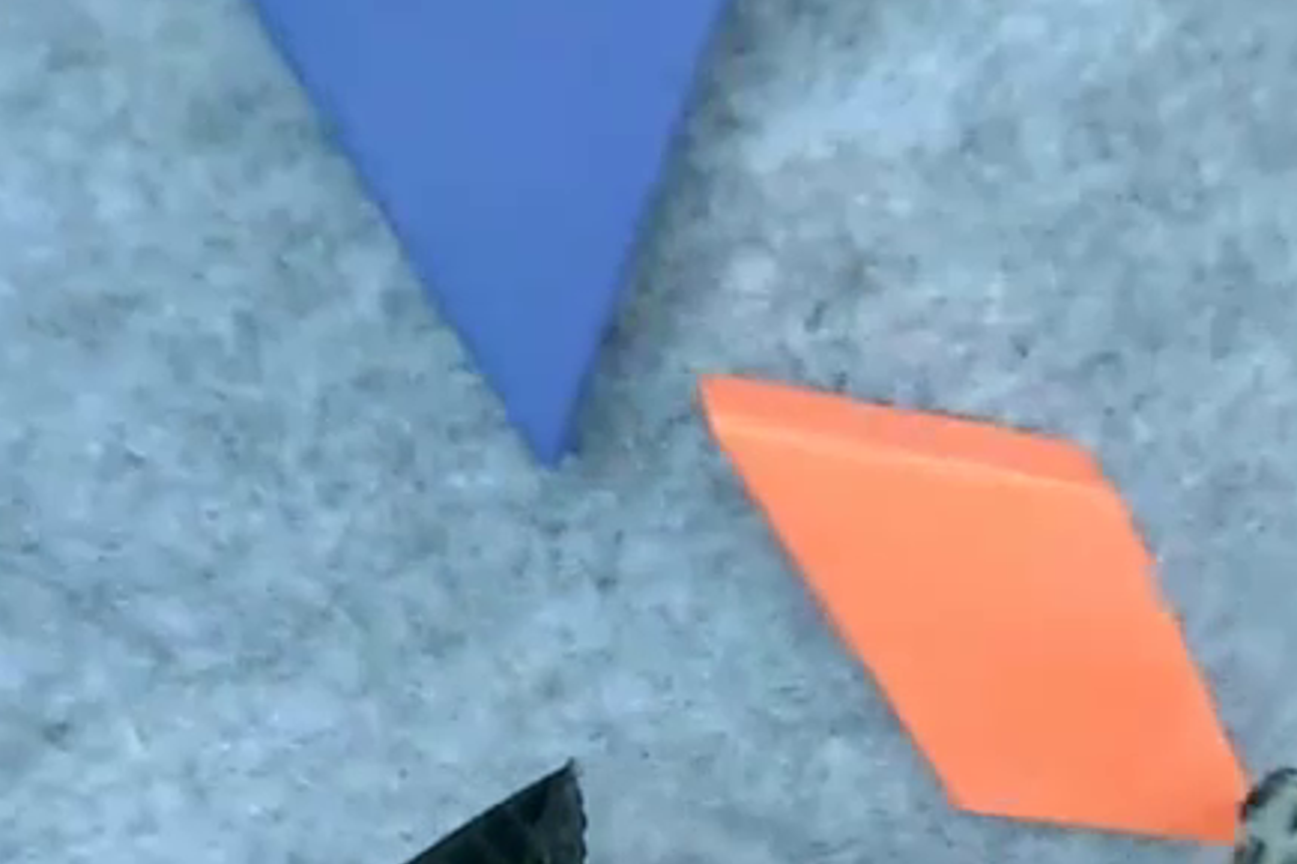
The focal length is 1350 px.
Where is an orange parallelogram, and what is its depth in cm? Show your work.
Pixel: (969, 551)
Edges: (872, 671), (1123, 509)
Span in pixels = sqrt((1123 - 872)^2 + (671 - 509)^2) = 299 px
True span ≈ 2.4 cm
Distance = focal length * true span / span in pixels = 1350 * 2.4 / 299 = 10.8 cm
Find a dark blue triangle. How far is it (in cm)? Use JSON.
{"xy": [497, 46], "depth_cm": 8.7}
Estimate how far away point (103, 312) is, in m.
0.104
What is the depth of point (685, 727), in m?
0.132
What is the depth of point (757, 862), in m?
0.142
